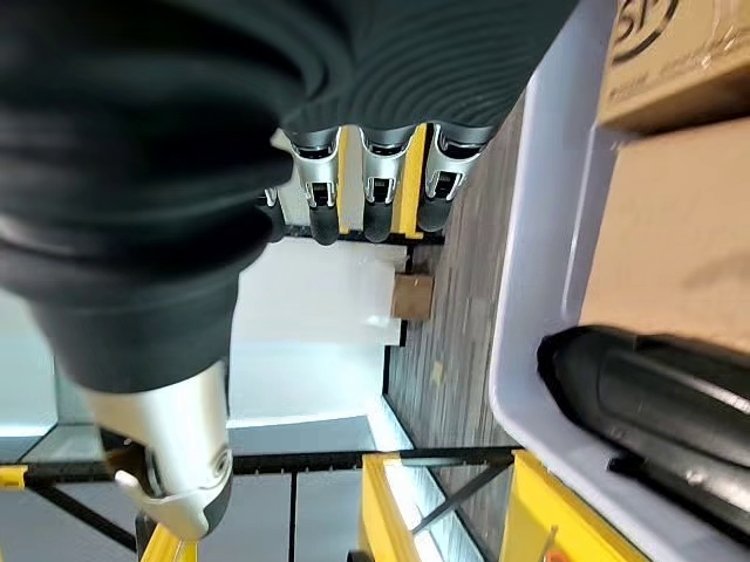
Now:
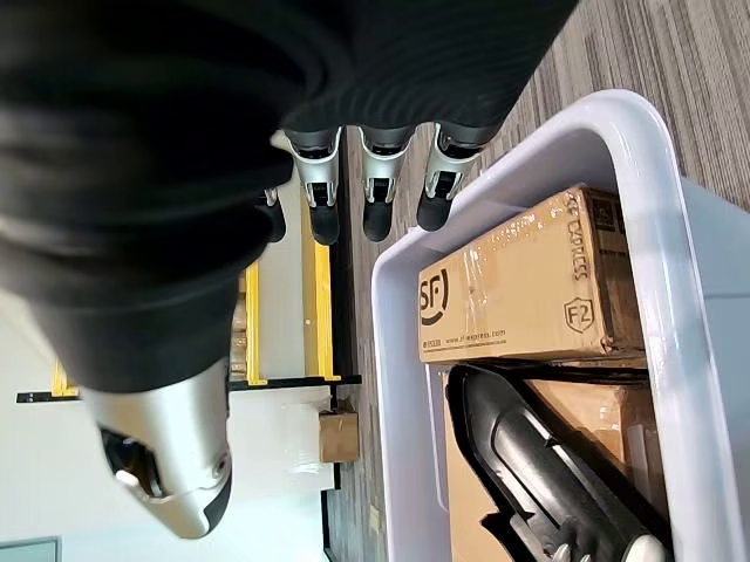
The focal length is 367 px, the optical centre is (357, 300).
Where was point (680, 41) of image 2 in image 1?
out of view
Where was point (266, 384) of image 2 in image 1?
[347, 235]
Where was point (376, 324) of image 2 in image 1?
[533, 86]
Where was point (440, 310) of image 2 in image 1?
[657, 27]
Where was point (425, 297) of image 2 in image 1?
[630, 20]
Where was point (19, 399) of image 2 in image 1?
hidden
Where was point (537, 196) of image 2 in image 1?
out of view
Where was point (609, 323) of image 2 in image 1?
out of view
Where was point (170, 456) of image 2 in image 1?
on the gripper
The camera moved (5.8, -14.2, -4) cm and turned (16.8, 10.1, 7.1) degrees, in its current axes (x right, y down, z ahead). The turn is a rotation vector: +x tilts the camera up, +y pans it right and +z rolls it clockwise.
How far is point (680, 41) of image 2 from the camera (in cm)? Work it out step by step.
Same point in image 1: out of view, so can't triangulate
Estimated depth ≈ 52.4 cm
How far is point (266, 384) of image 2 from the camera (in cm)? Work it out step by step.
Same point in image 1: (347, 235)
Lens distortion: small
Without the rotation = (347, 235) rotated by (-16.8, -10.1, -7.1) degrees = (280, 349)
Shift in y = 349 - 384 = -35 px
Pixels from centre = 349 - 300 = 49 px
Depth = (focal length · move down - pixels from centre · move ahead) / shift = (367 · (-14.2) - 49 · (-4)) / (-35) = (-5211.4 - (-196)) / (-35) = -5015.4 / (-35) = 143.3 cm
